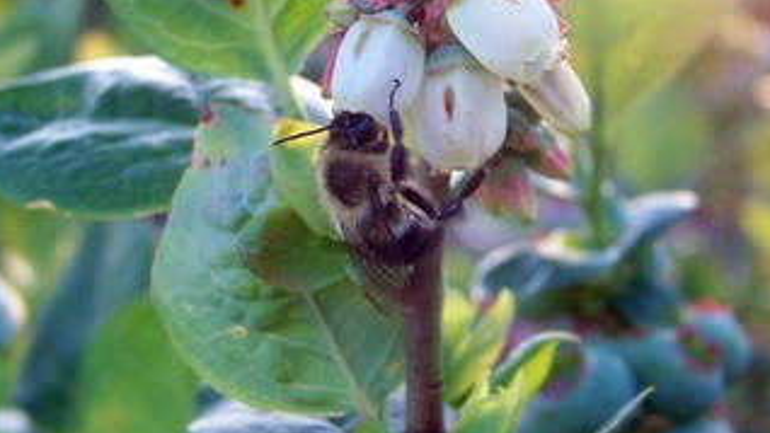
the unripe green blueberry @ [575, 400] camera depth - 23.5 centimetres.
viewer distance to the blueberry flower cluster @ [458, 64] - 18.5 centimetres.
